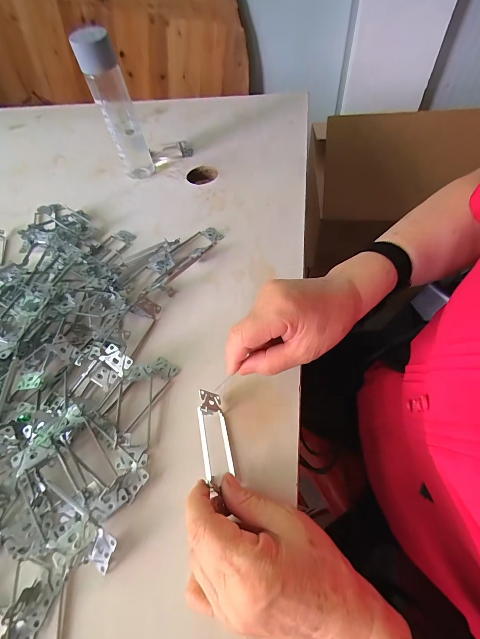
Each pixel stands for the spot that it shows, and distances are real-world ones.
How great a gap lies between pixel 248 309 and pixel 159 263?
157mm

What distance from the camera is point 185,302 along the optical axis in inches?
15.50

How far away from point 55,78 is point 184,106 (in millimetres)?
933

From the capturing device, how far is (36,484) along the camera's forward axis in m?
0.279

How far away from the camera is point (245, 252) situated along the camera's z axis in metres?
0.437

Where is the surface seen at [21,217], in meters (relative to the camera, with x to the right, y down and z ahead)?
(-0.392, -0.183, 0.538)

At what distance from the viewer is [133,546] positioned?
0.850ft

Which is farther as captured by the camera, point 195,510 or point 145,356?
point 145,356

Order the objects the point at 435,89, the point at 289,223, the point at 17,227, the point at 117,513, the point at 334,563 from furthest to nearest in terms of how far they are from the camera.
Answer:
the point at 435,89, the point at 17,227, the point at 289,223, the point at 117,513, the point at 334,563

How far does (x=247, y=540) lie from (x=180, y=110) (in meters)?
0.807

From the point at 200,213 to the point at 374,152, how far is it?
0.648 meters

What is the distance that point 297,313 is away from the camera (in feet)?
0.822

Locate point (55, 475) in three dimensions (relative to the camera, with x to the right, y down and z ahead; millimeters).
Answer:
(-180, 152, 293)

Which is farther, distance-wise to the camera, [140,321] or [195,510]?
[140,321]

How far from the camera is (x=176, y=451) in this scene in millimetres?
299

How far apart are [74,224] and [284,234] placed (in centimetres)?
33.8

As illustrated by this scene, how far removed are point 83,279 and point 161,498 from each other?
313 millimetres

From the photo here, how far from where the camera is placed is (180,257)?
44.9cm

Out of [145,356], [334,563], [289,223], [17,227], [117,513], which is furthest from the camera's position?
[17,227]

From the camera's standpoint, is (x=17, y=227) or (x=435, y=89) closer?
(x=17, y=227)

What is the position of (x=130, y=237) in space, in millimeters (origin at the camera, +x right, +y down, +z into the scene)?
(-175, -130, 479)

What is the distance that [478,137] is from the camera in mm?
866

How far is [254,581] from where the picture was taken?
0.185 m
